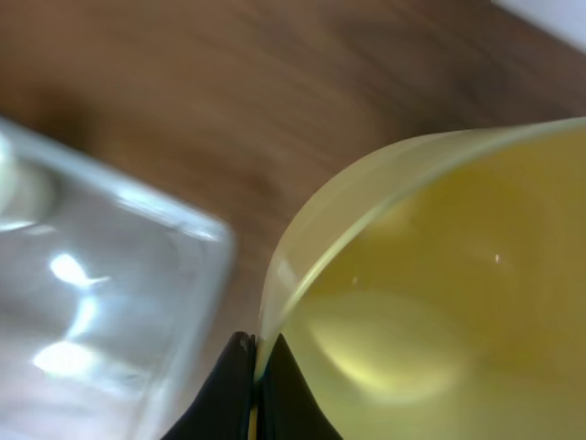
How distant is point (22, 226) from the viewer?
0.335 m

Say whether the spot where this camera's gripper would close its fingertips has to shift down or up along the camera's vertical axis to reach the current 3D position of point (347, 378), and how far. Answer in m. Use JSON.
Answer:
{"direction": "down", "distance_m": 0.024}

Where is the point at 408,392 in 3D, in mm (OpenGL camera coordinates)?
(43, -65, -153)

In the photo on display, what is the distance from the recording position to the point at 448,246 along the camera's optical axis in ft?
0.506

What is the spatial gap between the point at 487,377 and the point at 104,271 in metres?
0.310

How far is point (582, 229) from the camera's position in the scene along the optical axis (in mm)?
139

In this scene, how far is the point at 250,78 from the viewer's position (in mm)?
379

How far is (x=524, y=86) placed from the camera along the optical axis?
0.424m

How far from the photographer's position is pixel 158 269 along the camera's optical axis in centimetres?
35.3

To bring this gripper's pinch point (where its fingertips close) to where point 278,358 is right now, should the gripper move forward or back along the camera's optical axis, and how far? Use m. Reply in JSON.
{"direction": "back", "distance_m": 0.018}

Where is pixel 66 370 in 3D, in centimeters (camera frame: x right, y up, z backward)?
(-20.3, -13.6, -33.5)

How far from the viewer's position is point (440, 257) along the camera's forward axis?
0.155 meters

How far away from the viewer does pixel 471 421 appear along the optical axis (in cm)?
14.7

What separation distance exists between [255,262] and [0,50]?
1.023 feet

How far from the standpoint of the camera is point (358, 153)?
15.44 inches

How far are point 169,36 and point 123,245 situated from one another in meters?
0.204

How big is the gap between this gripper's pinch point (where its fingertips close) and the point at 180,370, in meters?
0.293

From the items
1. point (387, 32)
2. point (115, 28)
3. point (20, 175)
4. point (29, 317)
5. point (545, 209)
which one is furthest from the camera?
point (387, 32)

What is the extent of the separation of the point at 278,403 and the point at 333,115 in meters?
0.356

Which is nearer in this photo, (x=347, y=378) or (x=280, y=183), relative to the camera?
(x=347, y=378)

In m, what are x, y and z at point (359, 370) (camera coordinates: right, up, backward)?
(0.024, -0.056, -0.151)

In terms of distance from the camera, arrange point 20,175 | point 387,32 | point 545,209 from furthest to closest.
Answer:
point 387,32, point 20,175, point 545,209

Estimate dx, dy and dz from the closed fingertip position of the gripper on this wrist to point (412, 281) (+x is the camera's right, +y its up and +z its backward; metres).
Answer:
(0.054, 0.011, -0.061)

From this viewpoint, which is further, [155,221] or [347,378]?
[155,221]

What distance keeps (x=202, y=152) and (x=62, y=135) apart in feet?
0.427

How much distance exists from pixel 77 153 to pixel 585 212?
0.366 metres
